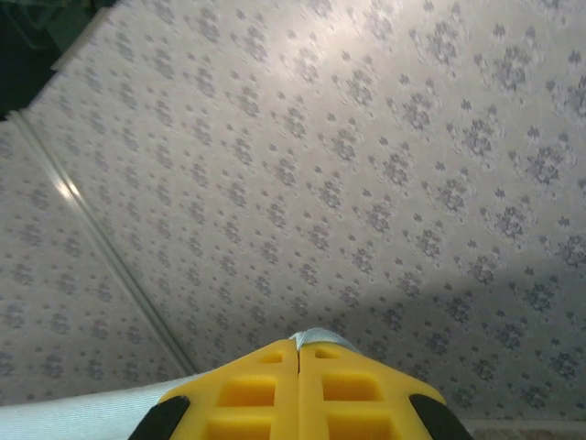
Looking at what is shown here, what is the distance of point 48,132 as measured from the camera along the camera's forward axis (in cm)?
81.3

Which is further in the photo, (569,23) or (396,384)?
(569,23)

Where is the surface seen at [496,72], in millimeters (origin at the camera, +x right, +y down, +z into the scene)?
(247, -180, 433)

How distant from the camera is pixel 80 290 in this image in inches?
32.18

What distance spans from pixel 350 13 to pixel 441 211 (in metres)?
0.305

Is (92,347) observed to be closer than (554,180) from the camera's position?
No

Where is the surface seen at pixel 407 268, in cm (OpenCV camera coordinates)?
(18.8, 7.9, 59.1)

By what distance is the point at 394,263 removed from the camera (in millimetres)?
598

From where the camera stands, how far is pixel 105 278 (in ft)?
2.866

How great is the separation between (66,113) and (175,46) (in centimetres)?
34.4

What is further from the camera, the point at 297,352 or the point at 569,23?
the point at 569,23

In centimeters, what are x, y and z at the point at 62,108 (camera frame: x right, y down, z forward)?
(-49.9, -24.1, 76.2)

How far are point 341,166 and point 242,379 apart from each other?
51.5 centimetres

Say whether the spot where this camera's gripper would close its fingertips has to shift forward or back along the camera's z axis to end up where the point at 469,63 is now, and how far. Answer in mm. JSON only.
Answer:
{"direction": "forward", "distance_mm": 347}

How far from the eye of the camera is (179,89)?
24.66 inches

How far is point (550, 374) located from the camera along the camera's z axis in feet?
1.855

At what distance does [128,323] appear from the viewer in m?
0.883

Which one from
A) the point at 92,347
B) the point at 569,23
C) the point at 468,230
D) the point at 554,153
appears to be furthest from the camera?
the point at 92,347

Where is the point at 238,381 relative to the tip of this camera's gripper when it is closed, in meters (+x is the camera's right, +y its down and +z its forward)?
(-0.012, -0.003, -0.022)

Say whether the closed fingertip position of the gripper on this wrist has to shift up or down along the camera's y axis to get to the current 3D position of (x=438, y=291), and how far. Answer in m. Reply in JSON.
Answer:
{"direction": "down", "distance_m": 0.081}

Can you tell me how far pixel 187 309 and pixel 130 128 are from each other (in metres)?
0.444

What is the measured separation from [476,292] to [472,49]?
13.92 inches

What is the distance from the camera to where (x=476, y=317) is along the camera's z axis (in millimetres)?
578

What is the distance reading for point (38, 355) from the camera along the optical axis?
2.355 ft

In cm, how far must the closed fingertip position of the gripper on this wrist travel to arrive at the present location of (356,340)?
65.5

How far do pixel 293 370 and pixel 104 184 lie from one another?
2.837ft

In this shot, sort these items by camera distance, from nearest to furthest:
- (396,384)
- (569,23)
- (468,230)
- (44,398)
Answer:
(396,384)
(569,23)
(468,230)
(44,398)
